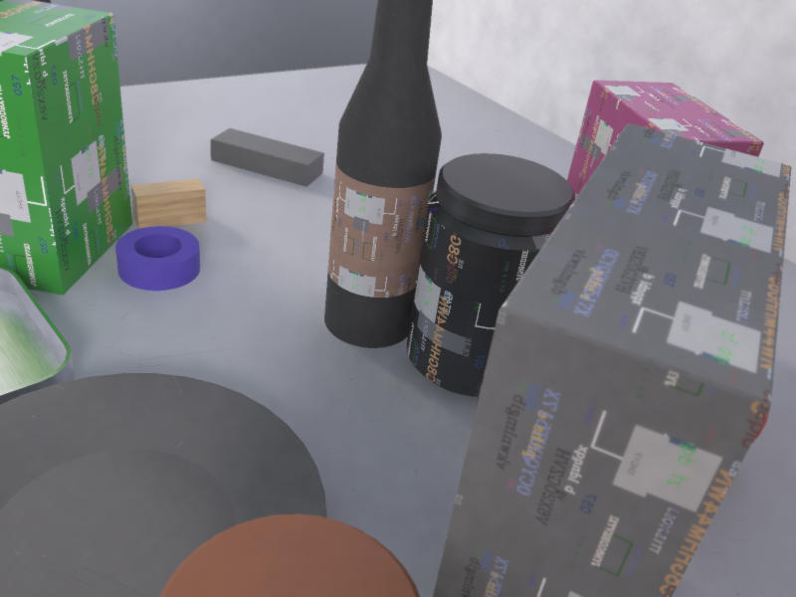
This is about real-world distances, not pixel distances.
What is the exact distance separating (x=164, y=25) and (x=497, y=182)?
3.09 m

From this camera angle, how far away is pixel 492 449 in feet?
0.64

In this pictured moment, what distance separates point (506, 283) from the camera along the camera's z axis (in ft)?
1.35

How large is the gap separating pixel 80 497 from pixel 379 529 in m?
0.14

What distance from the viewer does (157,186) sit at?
58.3 cm

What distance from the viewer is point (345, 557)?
210mm

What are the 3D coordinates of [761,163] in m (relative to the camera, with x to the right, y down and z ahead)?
(0.129, -0.048, 0.270)

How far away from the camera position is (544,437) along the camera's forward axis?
18.6cm

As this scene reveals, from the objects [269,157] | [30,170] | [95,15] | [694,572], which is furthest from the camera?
[269,157]

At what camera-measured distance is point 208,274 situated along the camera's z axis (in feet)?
1.78

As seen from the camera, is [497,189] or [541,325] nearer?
[541,325]

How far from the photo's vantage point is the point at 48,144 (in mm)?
451

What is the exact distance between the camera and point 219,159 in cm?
69.2

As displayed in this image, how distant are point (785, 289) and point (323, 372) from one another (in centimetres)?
39.7

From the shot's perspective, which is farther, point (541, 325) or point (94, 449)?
point (94, 449)

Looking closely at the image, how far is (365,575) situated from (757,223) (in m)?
0.15

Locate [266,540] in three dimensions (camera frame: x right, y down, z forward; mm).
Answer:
(-37, 67, 212)
